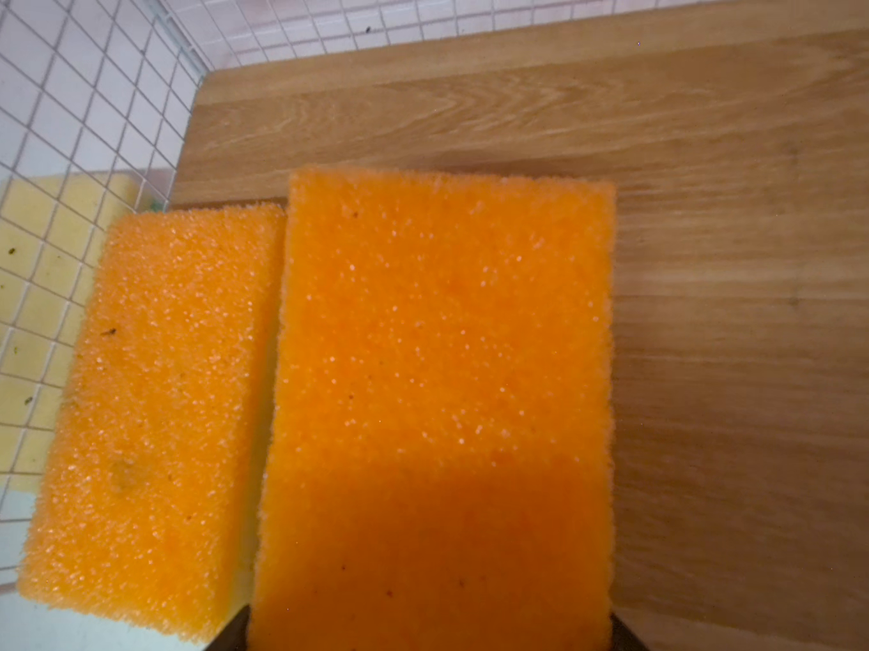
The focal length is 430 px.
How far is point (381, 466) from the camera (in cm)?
8.3
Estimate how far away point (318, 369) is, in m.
0.086
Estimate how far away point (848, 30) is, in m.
0.120
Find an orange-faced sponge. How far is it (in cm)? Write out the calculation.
Location: (429, 631)
Opposite edges: (266, 467), (611, 467)
Size in the image = 611 − 266 = 345 px
True size ≈ 6.7 cm
Distance = focal length × true size ÷ size in the image = 430 × 6.7 ÷ 345 = 8.4 cm
